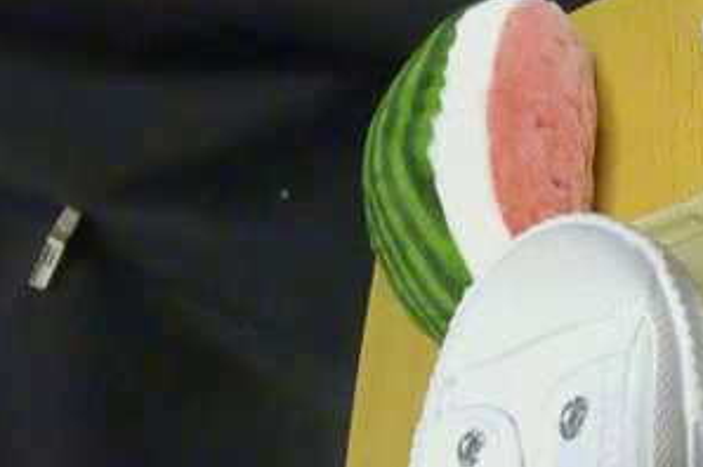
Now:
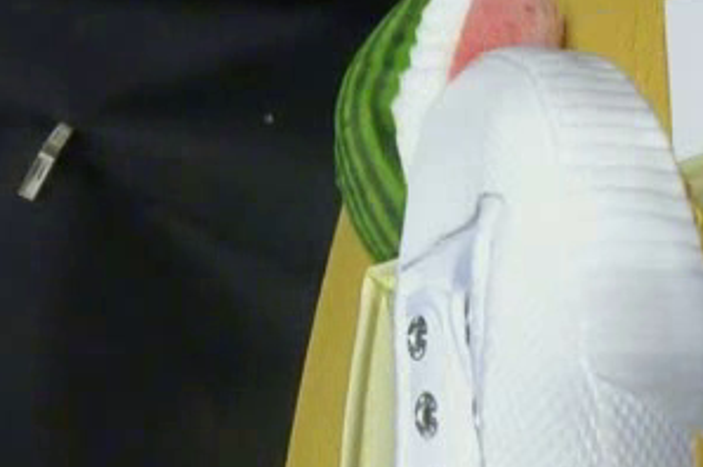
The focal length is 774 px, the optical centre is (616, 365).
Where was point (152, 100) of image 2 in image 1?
[161, 177]
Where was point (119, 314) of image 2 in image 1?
[146, 402]
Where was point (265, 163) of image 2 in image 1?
[285, 238]
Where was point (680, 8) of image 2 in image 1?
out of view
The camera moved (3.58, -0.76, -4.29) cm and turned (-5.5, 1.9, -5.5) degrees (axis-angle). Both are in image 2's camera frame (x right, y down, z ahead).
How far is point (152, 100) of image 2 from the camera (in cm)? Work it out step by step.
Match in image 1: (161, 177)
Lens distortion: too large to triangulate
Depth by eye ≈ 82.4 cm
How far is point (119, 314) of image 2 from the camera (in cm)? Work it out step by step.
Match in image 1: (146, 402)
Lens distortion: too large to triangulate
Depth by eye ≈ 87.8 cm
